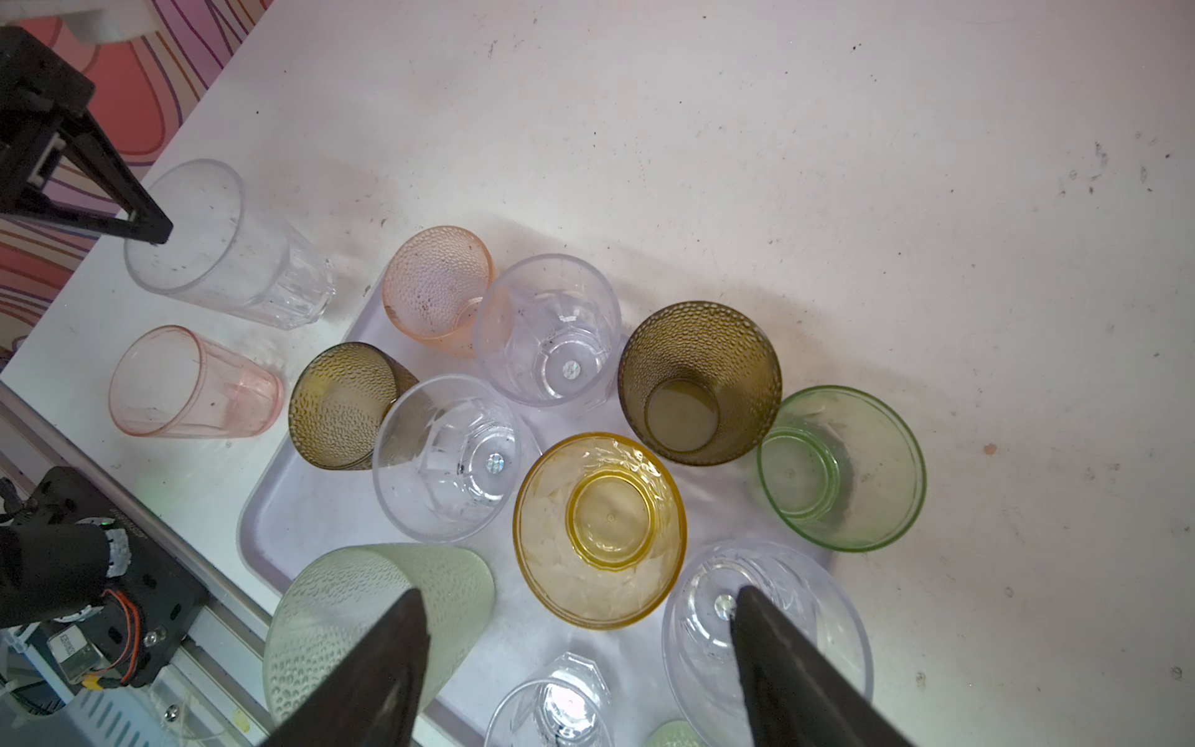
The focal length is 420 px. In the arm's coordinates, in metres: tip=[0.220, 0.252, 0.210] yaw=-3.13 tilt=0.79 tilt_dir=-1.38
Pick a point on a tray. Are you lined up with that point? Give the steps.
Tray: at (303, 512)
Where the gripper would land, going straight down: (619, 547)
Error right in the picture ≈ -0.243 m
Error up in the picture ≈ 0.023 m
Picture right, in the arm's axes = (cos(yaw), sin(yaw)) = (cos(-3.13), sin(-3.13)) = (-1.000, -0.012)
Picture up, in the arm's axes = (-sin(yaw), cos(yaw)) = (0.012, -1.000)
Move = error right × picture right + error up × picture up = -0.243 × (-1.000, -0.012) + 0.023 × (0.012, -1.000) = (0.243, -0.020) m
New position = tip + move = (0.220, 0.252) + (0.243, -0.020) = (0.463, 0.232) m
Length of the move = √(0.243² + (-0.020)²) = 0.244 m
Lined up (within 0.02 m)? 0.244 ≥ 0.02, so no
